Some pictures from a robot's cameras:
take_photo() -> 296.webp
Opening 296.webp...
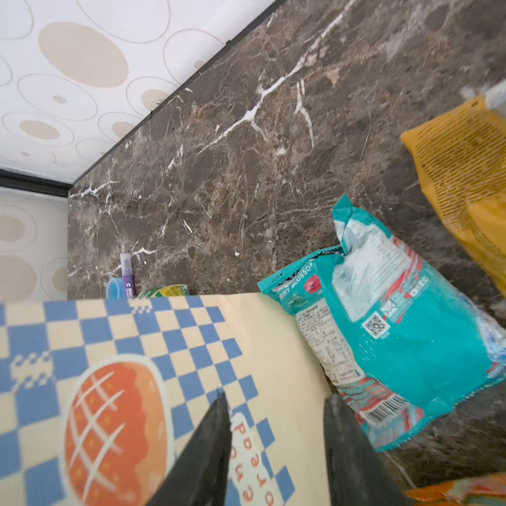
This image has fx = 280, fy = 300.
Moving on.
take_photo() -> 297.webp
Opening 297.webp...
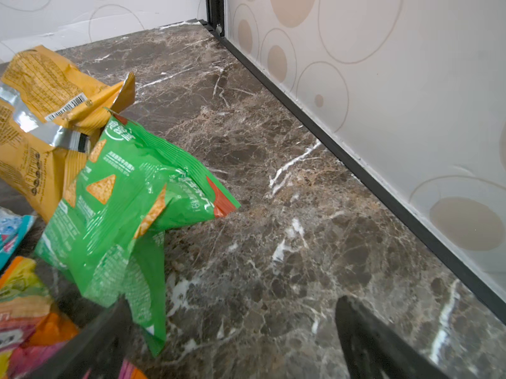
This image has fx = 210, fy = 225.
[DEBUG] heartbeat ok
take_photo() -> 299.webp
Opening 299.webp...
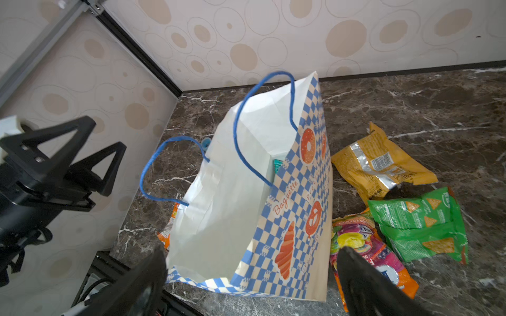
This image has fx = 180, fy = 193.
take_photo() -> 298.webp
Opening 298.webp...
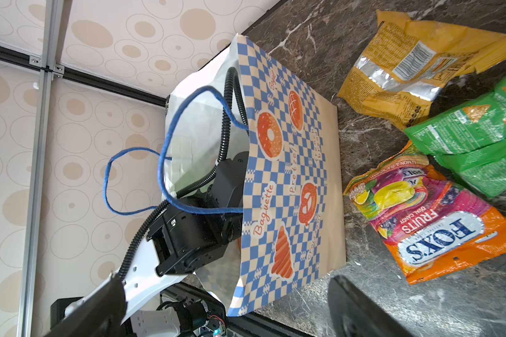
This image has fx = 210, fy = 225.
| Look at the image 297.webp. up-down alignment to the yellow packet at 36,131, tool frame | 2in up |
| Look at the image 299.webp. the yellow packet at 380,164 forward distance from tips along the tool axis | 11in |
